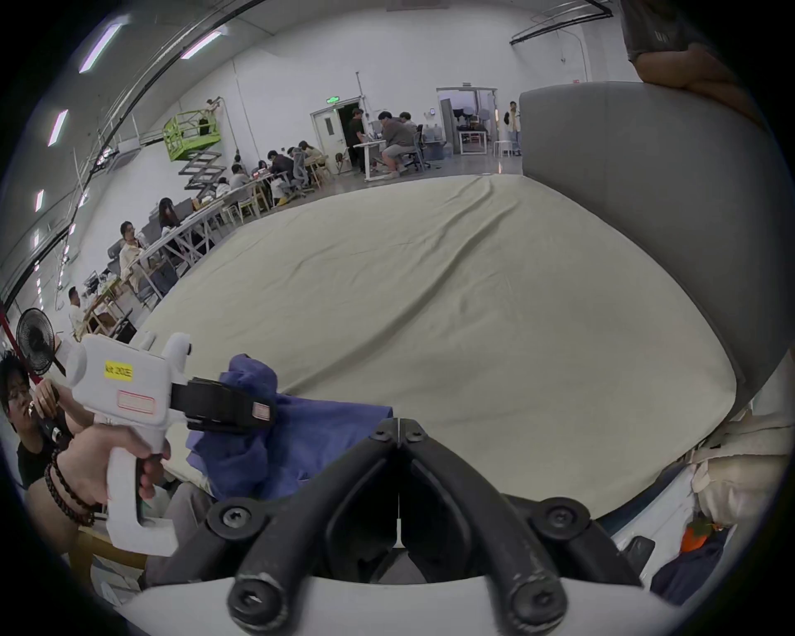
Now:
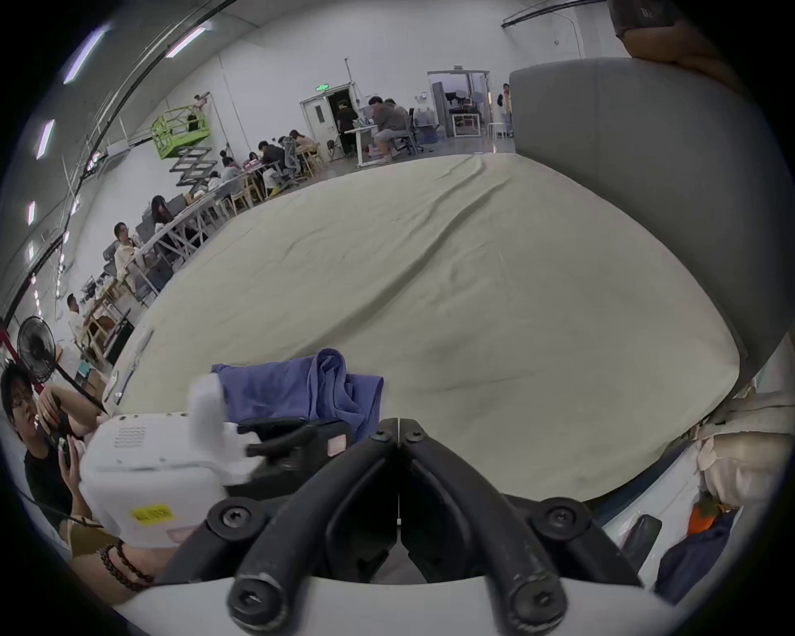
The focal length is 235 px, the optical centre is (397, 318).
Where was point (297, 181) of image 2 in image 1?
[305, 193]
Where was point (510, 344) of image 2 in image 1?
[516, 377]
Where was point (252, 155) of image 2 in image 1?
[261, 164]
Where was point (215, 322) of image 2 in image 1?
[222, 336]
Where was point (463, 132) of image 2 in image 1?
[469, 149]
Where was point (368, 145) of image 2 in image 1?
[376, 159]
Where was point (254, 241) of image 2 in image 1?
[262, 254]
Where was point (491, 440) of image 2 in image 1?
[496, 469]
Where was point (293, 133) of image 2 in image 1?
[303, 144]
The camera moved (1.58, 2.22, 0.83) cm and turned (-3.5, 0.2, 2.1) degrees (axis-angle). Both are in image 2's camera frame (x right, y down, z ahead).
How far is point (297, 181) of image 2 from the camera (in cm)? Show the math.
In image 1: (305, 193)
Lens distortion: too large to triangulate
Estimated depth ≈ 412.3 cm
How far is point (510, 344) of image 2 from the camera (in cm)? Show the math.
In image 1: (516, 377)
Lens distortion: too large to triangulate
Estimated depth ≈ 27.3 cm
